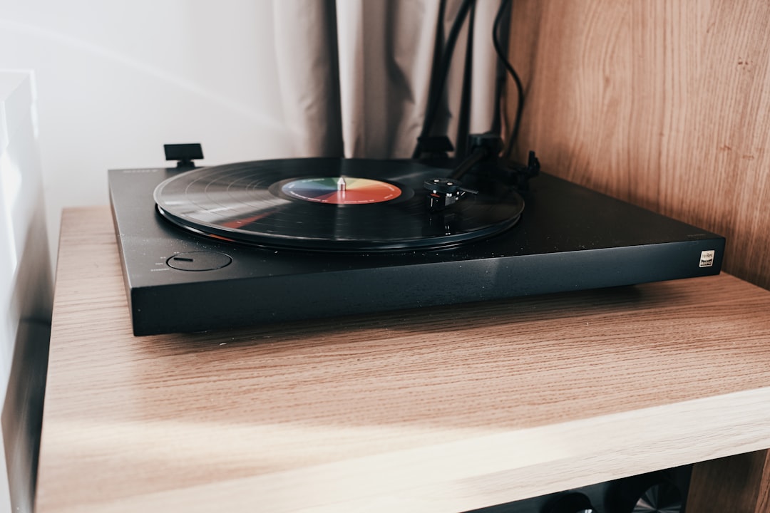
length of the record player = 0.462 m
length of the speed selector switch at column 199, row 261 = 0.046 m
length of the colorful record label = 0.104 m
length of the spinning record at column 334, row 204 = 0.295 m
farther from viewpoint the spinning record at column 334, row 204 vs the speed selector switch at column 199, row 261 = the spinning record
